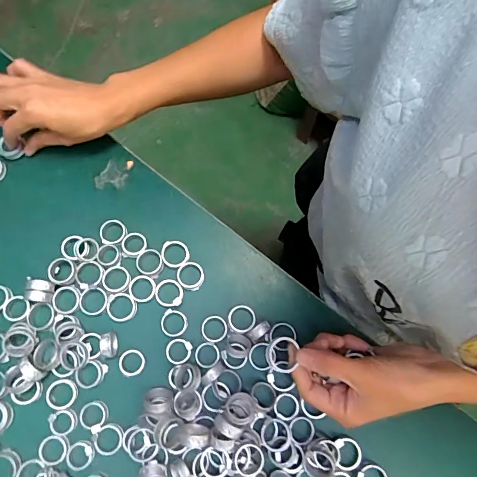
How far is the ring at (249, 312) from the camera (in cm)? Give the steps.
Opposite edges: (241, 304), (241, 333)
True size ≈ 2.9 cm
Apparent size = 333 − 304 = 29 px
Focal length ≈ 390 px
Depth = focal length × true size / apparent size = 390 × 2.9 / 29 = 39.0 cm
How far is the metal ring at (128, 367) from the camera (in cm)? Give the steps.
Opposite edges: (132, 349), (132, 377)
True size ≈ 2.7 cm
Apparent size = 377 − 349 = 28 px
Depth = focal length × true size / apparent size = 390 × 2.7 / 28 = 37.6 cm
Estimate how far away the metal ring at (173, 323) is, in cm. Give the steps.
Opposite edges: (174, 309), (174, 337)
True size ≈ 2.8 cm
Apparent size = 337 − 309 = 28 px
Depth = focal length × true size / apparent size = 390 × 2.8 / 28 = 39.0 cm
